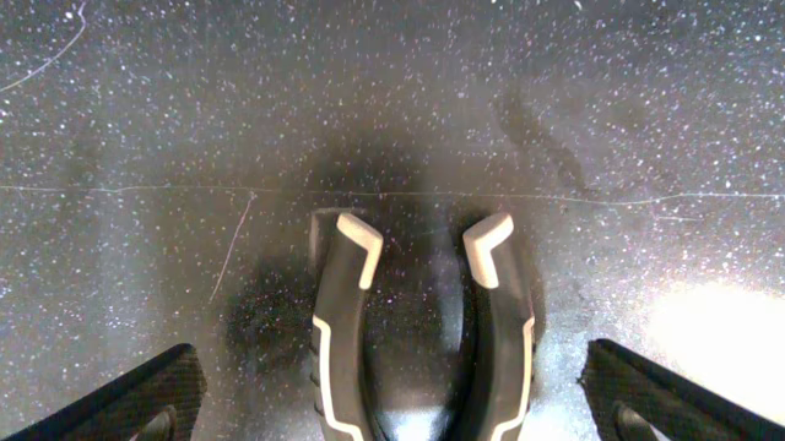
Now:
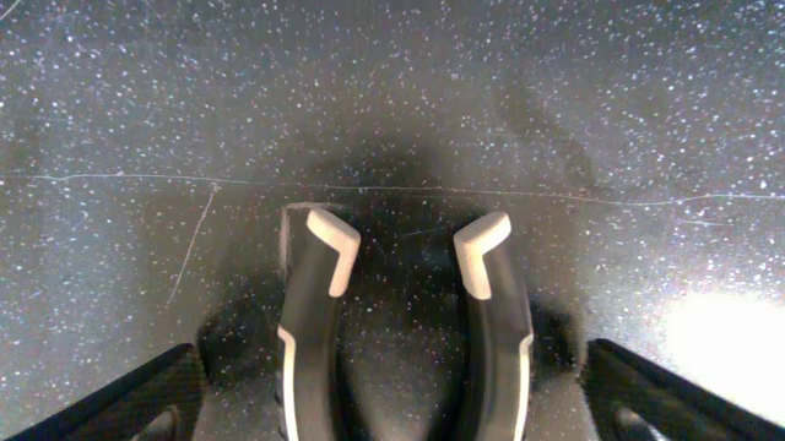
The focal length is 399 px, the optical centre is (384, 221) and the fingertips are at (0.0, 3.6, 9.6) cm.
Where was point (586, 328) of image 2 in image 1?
[579, 313]
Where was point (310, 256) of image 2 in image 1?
[342, 254]
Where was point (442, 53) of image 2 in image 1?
[450, 75]
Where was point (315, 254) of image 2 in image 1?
[346, 252]
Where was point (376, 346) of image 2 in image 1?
[396, 334]
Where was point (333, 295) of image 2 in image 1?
[362, 288]
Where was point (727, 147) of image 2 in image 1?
[697, 152]
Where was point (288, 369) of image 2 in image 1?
[324, 353]
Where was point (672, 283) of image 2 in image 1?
[653, 272]
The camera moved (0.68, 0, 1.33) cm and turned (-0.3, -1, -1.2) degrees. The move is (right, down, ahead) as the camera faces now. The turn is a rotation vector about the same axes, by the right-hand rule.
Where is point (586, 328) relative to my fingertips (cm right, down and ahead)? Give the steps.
Same point in image 1: (579, 313)
Lens distortion: small
Corrected for the turn = (579, 313) rotated by (0.3, 1, 1.2) degrees = (585, 316)
Shift in y = 316 − 328 = -12 px
Pixels from centre = 316 − 221 = 95 px
Depth = (focal length × move down − pixels from centre × move ahead) / shift = (399 × 0 − 95 × 1.33) / (-12) = (0 − 126.35) / (-12) = -126.35 / (-12) = 10.5 cm
Right of the camera = (x − centre x) × depth / focal length = (586 − 384) × 10.5 / 399 = 5.3 cm
Down from the camera = (y − centre y) × depth / focal length = (328 − 221) × 10.5 / 399 = 2.8 cm
From the fingertips = (right, down, depth) − fingertips = (5.3, 2.8, 10.5) − (0.0, 3.6, 9.6) = (5.3, -0.8, 0.9) cm
Between the fingers? no
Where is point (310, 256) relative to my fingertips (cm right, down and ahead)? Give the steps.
Same point in image 1: (342, 254)
Lens distortion: small
Corrected for the turn = (342, 254) rotated by (0.3, 1, 1.2) degrees = (348, 251)
Shift in x = 348 − 310 = 38 px
Pixels from centre = 348 − 384 = -36 px
Depth = (focal length × move right − pixels from centre × move ahead) / shift = (399 × 0.68 − (-36) × 1.33) / 38 = (271.32 − (-47.88)) / 38 = 319.2 / 38 = 8.4 cm
Right of the camera = (x − centre x) × depth / focal length = (310 − 384) × 8.4 / 399 = -1.6 cm
Down from the camera = (y − centre y) × depth / focal length = (256 − 221) × 8.4 / 399 = 0.7 cm
From the fingertips = (right, down, depth) − fingertips = (-1.6, 0.7, 8.4) − (0.0, 3.6, 9.6) = (-1.6, -2.9, -1.2) cm
Between the fingers? no
